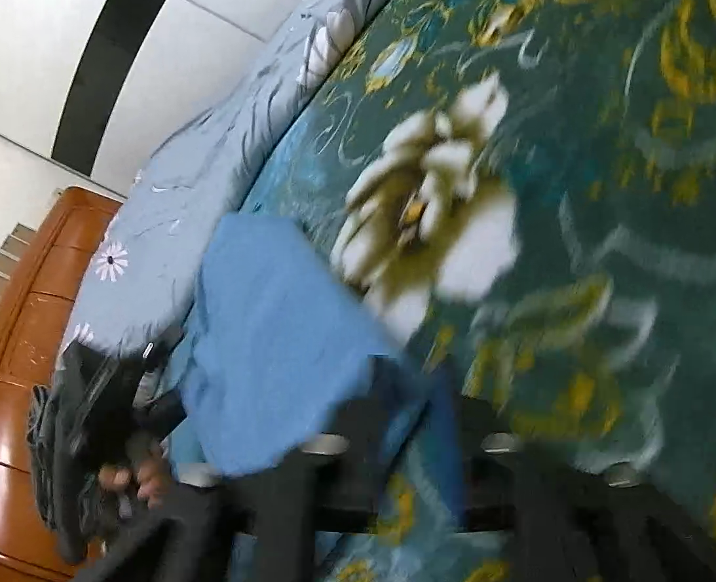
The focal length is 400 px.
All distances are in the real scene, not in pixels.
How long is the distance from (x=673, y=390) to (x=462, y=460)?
0.210 feet

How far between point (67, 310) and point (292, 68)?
1192mm

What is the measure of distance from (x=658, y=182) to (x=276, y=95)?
0.536m

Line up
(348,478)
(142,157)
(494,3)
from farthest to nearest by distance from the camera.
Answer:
(142,157), (494,3), (348,478)

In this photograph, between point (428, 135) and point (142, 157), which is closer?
point (428, 135)

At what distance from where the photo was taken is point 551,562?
47 millimetres

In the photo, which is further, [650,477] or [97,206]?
[97,206]

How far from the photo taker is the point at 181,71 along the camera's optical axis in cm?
153.1

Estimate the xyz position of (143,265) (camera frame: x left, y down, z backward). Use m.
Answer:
(0.631, -0.064, -1.050)

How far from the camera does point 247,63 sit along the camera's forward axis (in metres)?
1.580

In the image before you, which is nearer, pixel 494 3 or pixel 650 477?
pixel 650 477

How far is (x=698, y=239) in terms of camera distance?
0.084 m

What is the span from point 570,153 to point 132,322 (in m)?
0.933

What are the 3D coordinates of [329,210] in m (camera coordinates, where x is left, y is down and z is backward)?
(0.024, -0.064, -0.315)

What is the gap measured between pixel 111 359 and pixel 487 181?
30.2 centimetres

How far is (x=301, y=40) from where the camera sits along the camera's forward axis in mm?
521

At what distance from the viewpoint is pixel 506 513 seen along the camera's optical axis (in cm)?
6.6

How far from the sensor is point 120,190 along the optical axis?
6.145ft

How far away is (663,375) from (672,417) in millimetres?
13

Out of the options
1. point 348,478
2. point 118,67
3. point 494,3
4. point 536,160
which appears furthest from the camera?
point 118,67

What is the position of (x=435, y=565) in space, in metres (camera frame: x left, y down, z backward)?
(-0.027, 0.111, -0.132)

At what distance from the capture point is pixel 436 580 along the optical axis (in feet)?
0.421

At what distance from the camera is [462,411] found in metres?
0.093
